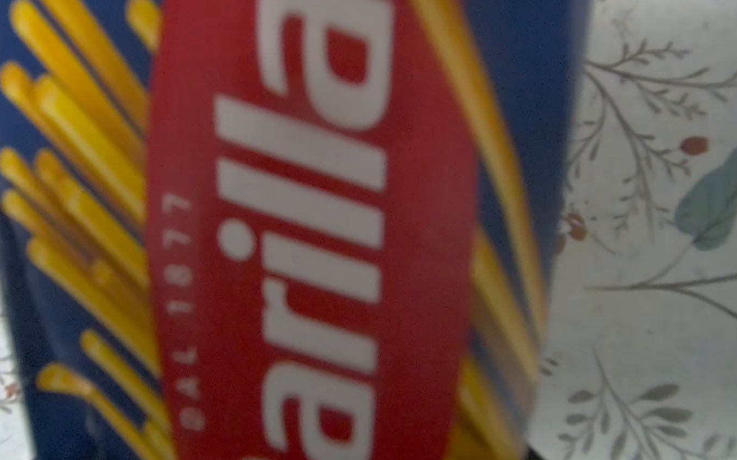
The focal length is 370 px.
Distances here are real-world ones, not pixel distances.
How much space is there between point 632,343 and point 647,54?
0.269 feet

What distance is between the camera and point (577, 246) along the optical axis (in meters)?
0.12

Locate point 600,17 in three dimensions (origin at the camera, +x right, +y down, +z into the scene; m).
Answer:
(0.070, -0.062, 0.126)

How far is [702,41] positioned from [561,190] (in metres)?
0.06

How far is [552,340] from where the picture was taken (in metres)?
0.12

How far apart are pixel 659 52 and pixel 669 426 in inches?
4.09

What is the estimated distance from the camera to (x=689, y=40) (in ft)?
0.43

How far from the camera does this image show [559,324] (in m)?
0.12

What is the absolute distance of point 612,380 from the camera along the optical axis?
0.419 feet

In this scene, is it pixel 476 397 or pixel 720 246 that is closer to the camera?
pixel 476 397

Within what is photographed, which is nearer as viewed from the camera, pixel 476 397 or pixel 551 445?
pixel 476 397

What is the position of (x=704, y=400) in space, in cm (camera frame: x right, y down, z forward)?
(9.4, 4.5, 13.3)

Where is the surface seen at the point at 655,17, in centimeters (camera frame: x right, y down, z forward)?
(8.6, -6.2, 12.9)

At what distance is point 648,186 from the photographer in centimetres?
12.9

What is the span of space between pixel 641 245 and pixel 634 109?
39 mm

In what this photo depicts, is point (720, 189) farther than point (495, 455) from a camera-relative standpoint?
Yes

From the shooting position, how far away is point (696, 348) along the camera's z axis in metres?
0.13

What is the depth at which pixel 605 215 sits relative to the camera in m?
0.13

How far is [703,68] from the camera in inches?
5.23

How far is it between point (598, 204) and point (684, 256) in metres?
0.03
